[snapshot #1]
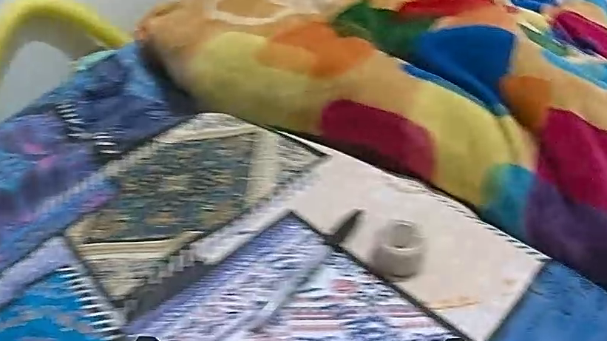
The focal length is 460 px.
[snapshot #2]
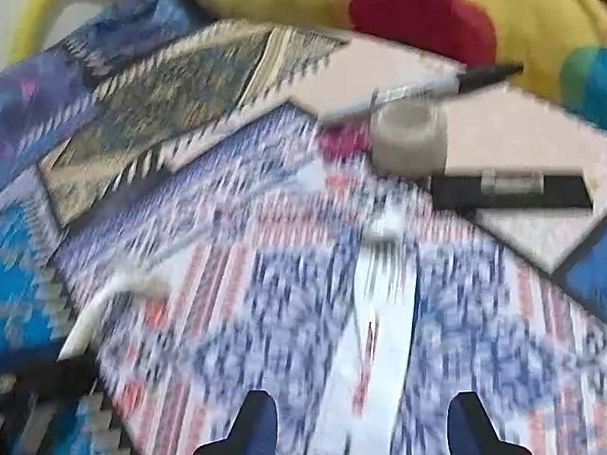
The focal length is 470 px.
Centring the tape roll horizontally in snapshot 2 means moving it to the left.
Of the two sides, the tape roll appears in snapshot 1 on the right.
